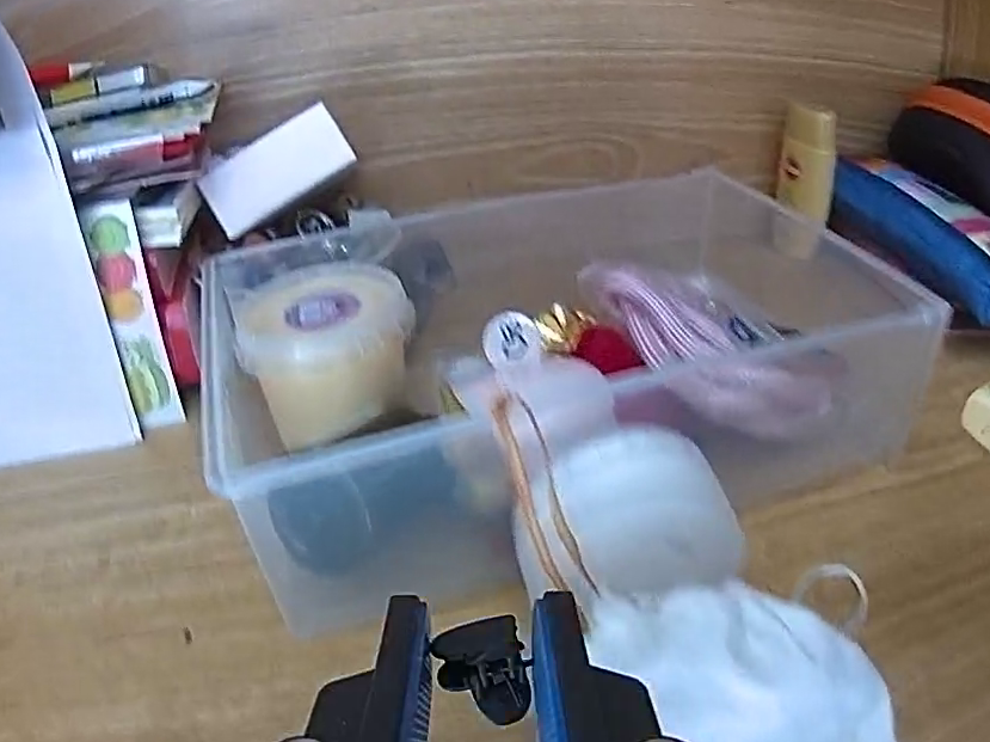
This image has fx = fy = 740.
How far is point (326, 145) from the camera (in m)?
0.314
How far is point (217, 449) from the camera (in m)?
0.185
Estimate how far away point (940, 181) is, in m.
0.378
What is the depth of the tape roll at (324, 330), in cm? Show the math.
Real size ~ 6.2 cm
Edges: (253, 378), (415, 316)
Apparent size = sqrt((415 - 253)**2 + (378 - 316)**2) = 173 px
Distance = focal length * real size / apparent size = 740 * 6.2 / 173 = 26.5 cm
